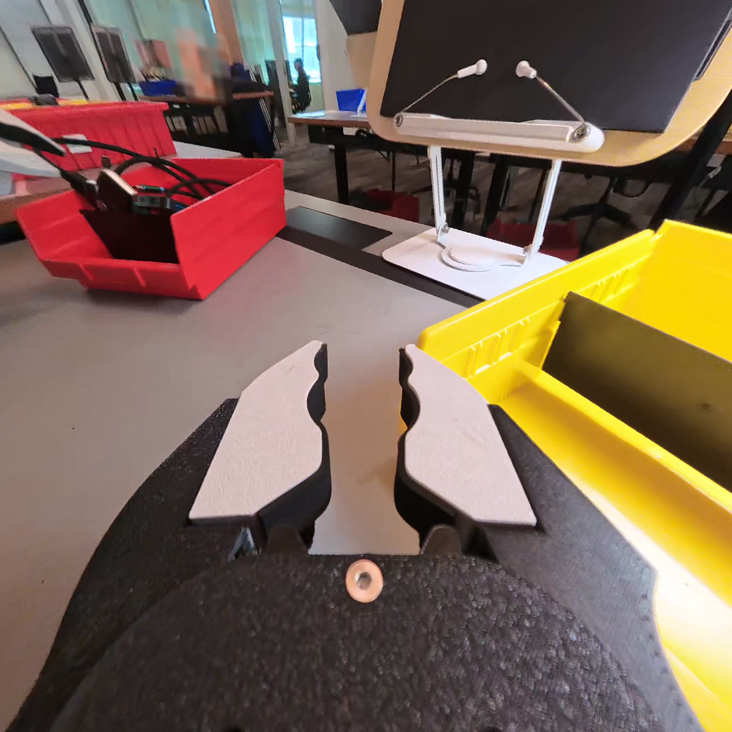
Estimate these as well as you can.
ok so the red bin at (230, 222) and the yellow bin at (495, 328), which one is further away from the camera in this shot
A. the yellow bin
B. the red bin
B.
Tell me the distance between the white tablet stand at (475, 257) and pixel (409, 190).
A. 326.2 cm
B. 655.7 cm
A.
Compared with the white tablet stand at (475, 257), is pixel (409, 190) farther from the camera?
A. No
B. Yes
B.
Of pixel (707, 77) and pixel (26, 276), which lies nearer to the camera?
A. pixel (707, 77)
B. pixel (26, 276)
A.
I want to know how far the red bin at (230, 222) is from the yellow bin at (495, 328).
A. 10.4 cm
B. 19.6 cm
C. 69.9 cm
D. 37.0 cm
D.
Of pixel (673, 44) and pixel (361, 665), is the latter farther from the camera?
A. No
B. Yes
A.
